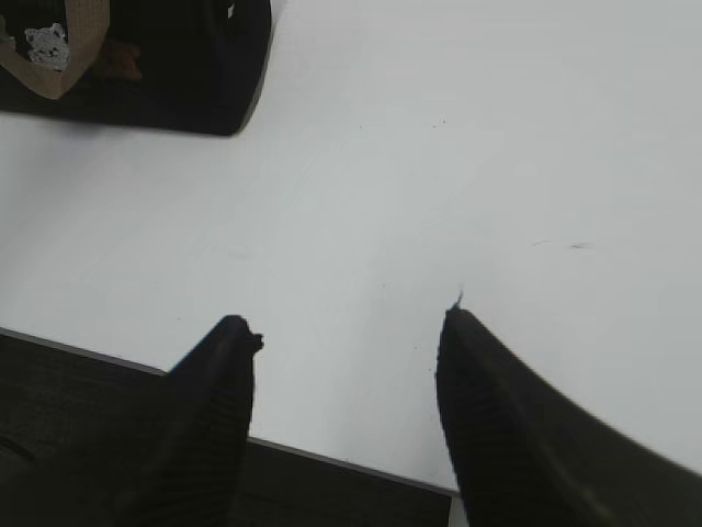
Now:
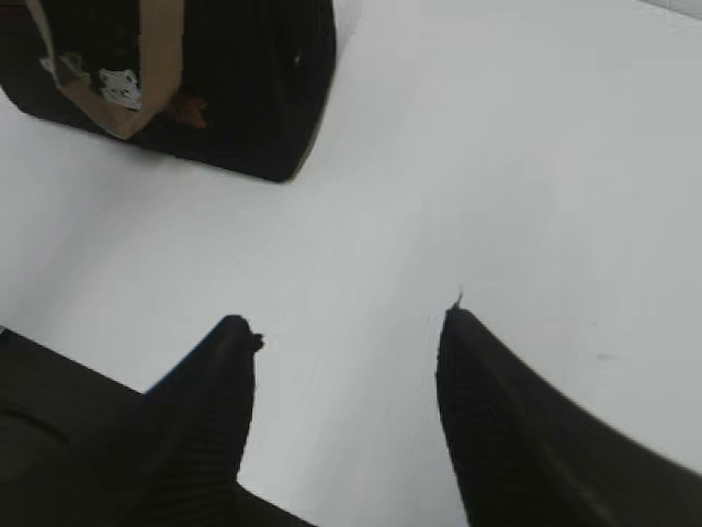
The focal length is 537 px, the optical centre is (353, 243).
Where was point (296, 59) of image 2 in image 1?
[230, 9]
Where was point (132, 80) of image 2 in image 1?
[60, 35]
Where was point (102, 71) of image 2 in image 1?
[28, 32]
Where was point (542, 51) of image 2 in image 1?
out of view
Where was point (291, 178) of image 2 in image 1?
[236, 133]
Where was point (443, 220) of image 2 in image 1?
[398, 153]
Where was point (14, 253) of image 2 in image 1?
out of view
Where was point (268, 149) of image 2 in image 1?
[210, 100]
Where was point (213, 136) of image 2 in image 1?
[151, 92]
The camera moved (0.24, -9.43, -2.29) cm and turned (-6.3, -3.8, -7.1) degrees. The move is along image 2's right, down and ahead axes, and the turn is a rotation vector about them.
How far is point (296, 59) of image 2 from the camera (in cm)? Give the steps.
Match in image 1: (230, 9)
Lens distortion: small
Corrected for the turn = (230, 9) rotated by (6.3, 3.8, 7.1) degrees = (296, -74)
Disparity in y = -74 − 59 = -133 px
Pixels from centre = -74 − 243 = -317 px
Depth = (focal length × move down − pixels from centre × move ahead) / disparity = (537 × (-9.43) − (-317) × (-2.29)) / (-133) = (-5063.91 − 725.93) / (-133) = -5789.84 / (-133) = 43.5 cm
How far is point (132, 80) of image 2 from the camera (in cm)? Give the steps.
Match in image 1: (60, 35)
Lens distortion: small
Corrected for the turn = (60, 35) rotated by (6.3, 3.8, 7.1) degrees = (122, -62)
Disparity in y = -62 − 80 = -142 px
Pixels from centre = -62 − 243 = -305 px
Depth = (focal length × move down − pixels from centre × move ahead) / disparity = (537 × (-9.43) − (-305) × (-2.29)) / (-142) = (-5063.91 − 698.45) / (-142) = -5762.36 / (-142) = 40.6 cm
